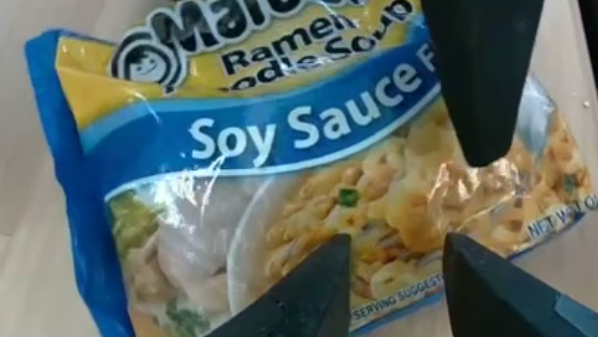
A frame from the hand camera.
the spot at 150,194/the spot at 0,102 farther from lens: spot at 0,102
viewer distance to the spot at 522,22 (centimeters): 10
the spot at 9,196-the spot at 196,62 closer to camera: spot at 196,62
nearest to cam (the spot at 256,212|the spot at 472,56): spot at 472,56
3D distance between the spot at 9,196 and the spot at 0,102 (centimeters): 4
